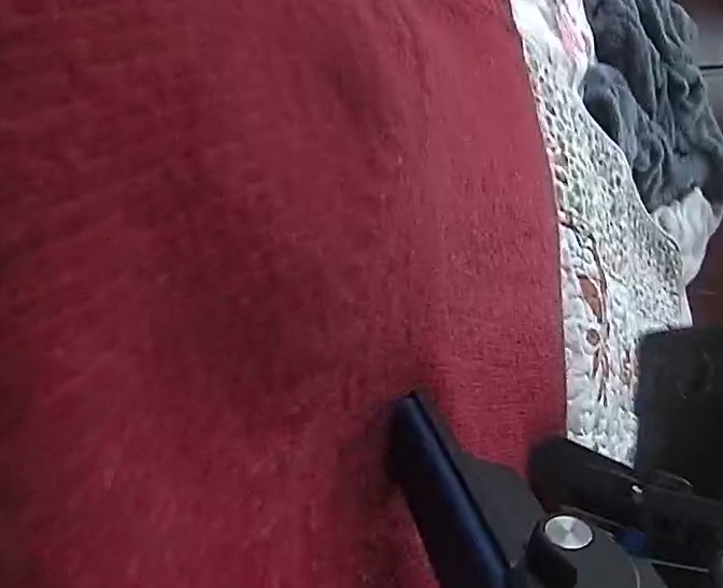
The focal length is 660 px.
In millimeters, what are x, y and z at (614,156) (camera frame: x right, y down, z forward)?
(309, -153, 738)

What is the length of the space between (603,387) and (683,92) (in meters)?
0.730

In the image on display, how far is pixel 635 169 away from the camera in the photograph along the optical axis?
3.124ft

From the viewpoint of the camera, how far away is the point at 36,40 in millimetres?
65

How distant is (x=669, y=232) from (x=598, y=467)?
1047mm

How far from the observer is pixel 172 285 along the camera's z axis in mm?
83

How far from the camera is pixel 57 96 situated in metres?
0.067

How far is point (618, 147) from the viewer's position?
2.445 ft

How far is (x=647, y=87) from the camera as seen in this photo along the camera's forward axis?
0.973m

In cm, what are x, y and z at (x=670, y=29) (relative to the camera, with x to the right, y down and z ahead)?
(58.4, -44.7, 103.4)

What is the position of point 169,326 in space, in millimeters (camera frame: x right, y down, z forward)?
(-25, 4, 83)

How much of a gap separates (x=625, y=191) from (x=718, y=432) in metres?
0.614

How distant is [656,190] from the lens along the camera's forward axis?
1.059 metres

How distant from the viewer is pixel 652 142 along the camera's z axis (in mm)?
941

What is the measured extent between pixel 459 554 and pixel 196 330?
0.055 m

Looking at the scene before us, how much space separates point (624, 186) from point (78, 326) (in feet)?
2.718

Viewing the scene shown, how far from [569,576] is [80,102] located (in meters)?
0.089

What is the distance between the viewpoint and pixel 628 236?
31.89 inches
